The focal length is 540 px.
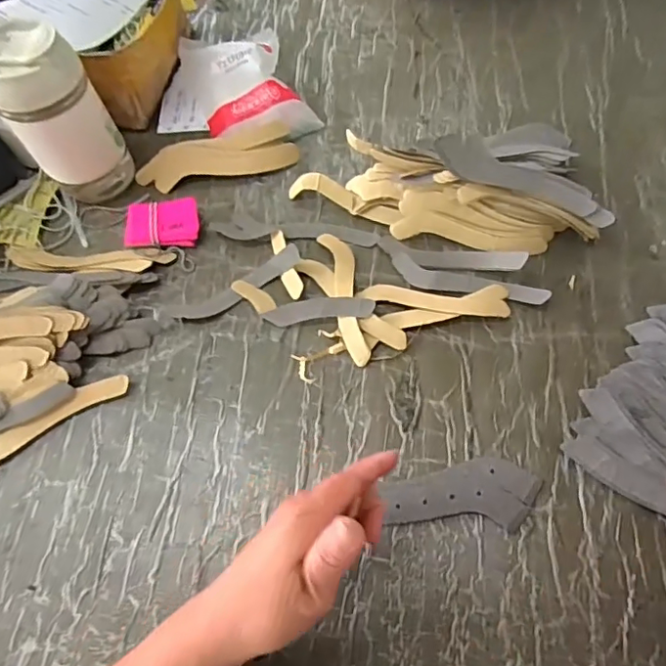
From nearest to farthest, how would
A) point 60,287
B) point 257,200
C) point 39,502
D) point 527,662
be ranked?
point 527,662, point 39,502, point 60,287, point 257,200

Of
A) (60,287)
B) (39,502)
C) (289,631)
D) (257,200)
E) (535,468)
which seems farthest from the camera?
(257,200)

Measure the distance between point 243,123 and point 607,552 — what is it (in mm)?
540

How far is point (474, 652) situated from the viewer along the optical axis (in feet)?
1.182

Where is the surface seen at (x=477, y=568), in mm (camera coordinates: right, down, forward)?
(108, 175, 386)

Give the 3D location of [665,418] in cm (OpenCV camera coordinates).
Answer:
(26.7, 6.8, 40.9)

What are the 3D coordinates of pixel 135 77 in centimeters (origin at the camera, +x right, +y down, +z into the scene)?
(-20.4, -26.7, 60.5)

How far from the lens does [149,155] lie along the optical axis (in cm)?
62.7

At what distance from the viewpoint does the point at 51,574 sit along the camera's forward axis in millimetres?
429

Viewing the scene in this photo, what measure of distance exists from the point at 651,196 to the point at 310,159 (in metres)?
0.359

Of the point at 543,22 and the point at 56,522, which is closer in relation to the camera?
the point at 56,522

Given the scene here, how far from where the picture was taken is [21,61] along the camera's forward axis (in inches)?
19.08

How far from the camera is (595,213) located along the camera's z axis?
0.477 m

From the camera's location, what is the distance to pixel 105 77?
1.904 feet

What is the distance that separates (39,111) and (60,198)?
10.9 centimetres

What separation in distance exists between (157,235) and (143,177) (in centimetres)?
9.5

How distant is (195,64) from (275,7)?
16.2 cm

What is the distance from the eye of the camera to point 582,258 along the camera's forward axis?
19.90 inches

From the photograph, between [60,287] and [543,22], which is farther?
[543,22]

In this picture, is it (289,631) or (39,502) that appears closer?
(289,631)

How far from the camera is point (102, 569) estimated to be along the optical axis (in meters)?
0.425

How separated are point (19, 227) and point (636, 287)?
61.1 cm

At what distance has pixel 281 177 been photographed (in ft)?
1.963
